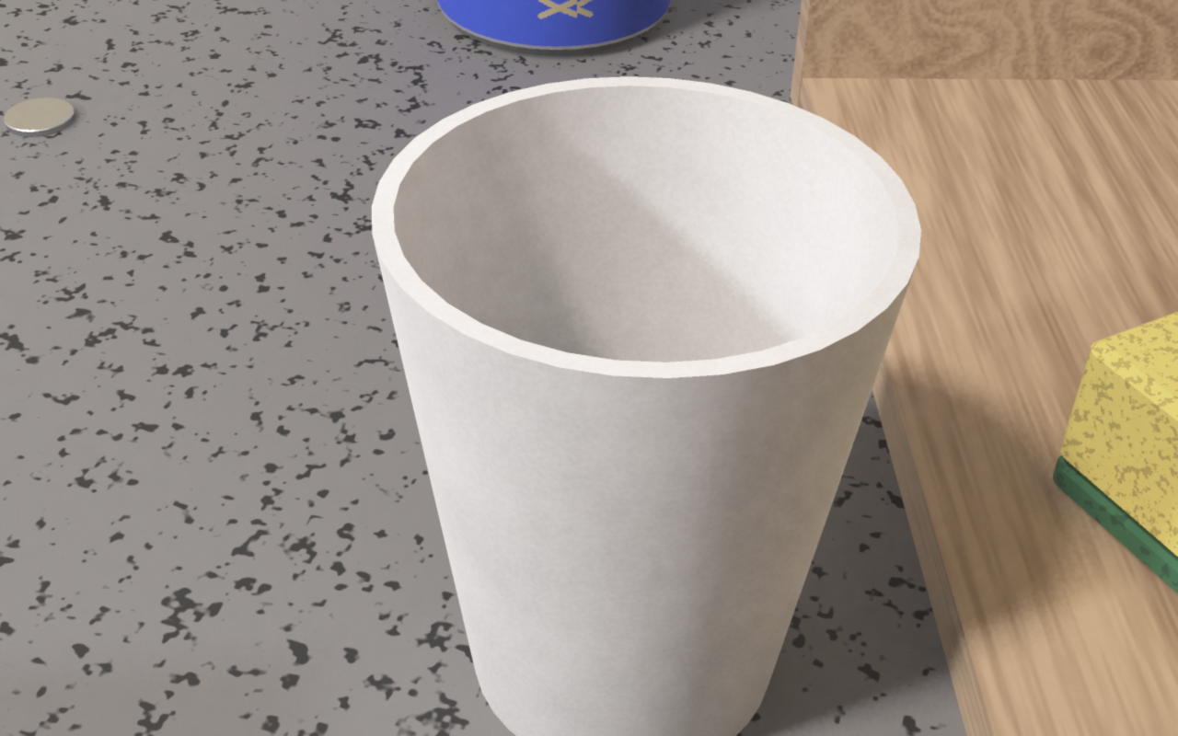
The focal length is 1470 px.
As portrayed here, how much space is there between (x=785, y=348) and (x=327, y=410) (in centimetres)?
15.6

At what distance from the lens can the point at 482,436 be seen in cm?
19.4

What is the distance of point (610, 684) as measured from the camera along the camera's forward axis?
22.4 centimetres

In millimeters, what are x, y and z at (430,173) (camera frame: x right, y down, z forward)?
(-24, -29, 219)

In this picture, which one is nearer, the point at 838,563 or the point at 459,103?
the point at 838,563

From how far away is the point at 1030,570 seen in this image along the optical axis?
0.265 meters

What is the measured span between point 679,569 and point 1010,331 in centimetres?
14.5

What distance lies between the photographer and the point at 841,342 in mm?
183

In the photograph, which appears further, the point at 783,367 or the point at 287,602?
the point at 287,602

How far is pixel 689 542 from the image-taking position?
200 mm

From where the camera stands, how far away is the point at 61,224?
36.7 centimetres

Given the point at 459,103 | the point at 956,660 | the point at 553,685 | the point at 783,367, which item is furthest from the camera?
the point at 459,103

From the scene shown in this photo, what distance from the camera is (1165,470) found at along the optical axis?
25.4 cm

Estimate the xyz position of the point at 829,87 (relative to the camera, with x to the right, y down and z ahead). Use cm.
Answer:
(6.6, -7.7, 40.6)

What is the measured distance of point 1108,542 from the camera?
0.271 metres

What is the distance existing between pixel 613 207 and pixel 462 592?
0.221 feet

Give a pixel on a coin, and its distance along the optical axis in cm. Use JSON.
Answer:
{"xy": [39, 117], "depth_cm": 40.5}

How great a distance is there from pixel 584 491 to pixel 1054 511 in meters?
0.122
